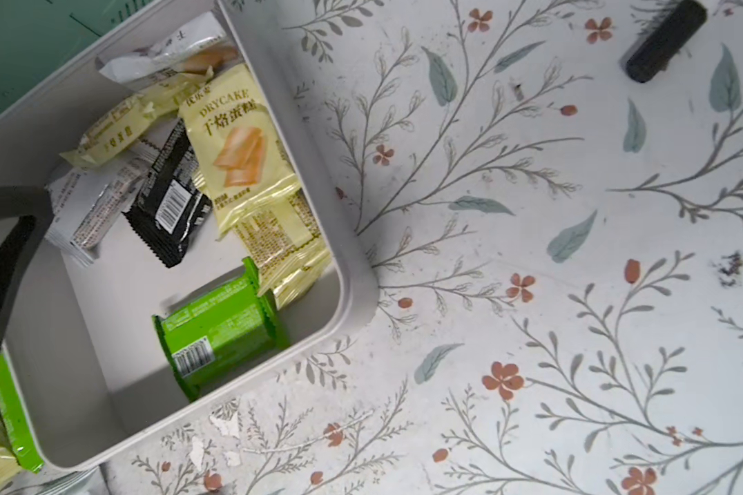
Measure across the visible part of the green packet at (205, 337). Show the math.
Actual span ≈ 7.2 cm
Edges: (167, 360), (273, 298)
Span in the image = √((273 - 167)² + (360 - 298)²) = 123 px
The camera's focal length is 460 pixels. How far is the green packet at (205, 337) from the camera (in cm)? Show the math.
Distance = focal length · actual span / span in the image = 460 · 7.2 / 123 = 26.9 cm
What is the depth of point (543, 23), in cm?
25.4
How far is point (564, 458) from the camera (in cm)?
23.7
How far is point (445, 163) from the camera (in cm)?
26.1
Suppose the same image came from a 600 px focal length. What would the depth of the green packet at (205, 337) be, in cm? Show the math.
Distance = focal length · actual span / span in the image = 600 · 7.2 / 123 = 35.1 cm
